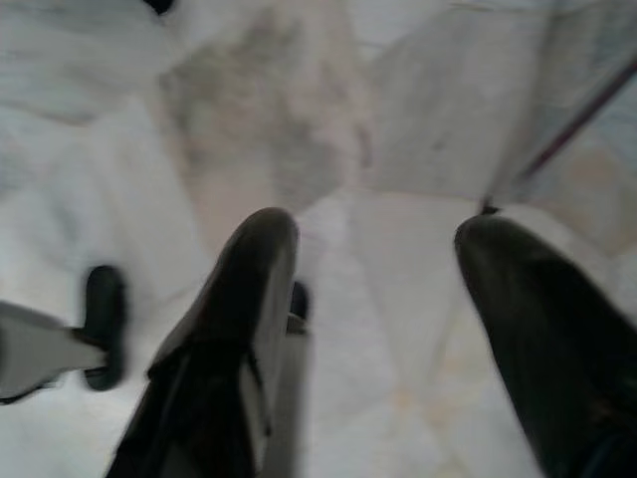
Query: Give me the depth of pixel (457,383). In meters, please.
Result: It's 0.662 m away.
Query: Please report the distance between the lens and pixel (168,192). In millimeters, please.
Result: 645 mm from the camera.
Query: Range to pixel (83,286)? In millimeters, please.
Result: Close to 624 mm.
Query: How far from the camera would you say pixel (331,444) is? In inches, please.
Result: Estimated at 26.0 in.
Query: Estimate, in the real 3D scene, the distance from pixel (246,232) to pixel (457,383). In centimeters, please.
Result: They're about 67.2 cm apart.
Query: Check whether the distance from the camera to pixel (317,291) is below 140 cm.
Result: yes
